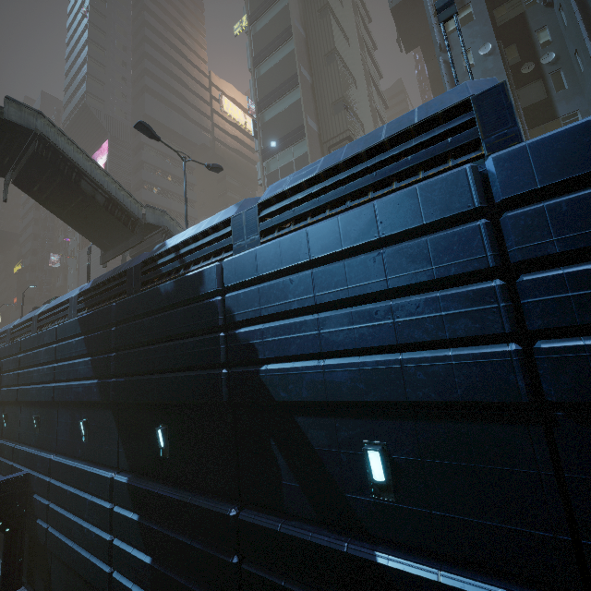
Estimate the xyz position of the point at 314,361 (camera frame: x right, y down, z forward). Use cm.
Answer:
(38, 133, 594)

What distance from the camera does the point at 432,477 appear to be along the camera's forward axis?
466cm

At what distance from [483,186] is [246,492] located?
25.8ft

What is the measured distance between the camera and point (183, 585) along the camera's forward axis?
24.4 ft

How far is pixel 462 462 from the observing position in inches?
175

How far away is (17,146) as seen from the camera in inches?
594

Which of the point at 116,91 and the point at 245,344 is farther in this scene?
the point at 116,91

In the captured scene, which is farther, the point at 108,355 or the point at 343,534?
the point at 108,355

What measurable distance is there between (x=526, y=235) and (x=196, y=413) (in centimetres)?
824

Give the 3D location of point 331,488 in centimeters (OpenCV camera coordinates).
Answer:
(68, 367, 562)

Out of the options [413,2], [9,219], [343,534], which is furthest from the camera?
[9,219]

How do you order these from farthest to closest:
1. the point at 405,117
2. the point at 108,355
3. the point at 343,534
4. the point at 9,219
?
the point at 9,219 > the point at 108,355 > the point at 405,117 > the point at 343,534

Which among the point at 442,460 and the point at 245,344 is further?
the point at 245,344

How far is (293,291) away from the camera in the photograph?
249 inches

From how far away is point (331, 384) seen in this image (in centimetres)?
560

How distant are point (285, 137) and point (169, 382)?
28089 mm

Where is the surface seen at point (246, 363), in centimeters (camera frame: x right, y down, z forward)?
(-118, 162, 704)

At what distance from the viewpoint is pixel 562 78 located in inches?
650

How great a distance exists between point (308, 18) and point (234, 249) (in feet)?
128

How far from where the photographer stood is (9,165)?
53.7ft

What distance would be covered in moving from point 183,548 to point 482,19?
1134 inches

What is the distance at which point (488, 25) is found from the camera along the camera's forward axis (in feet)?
57.3

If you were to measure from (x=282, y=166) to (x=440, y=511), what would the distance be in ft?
99.5
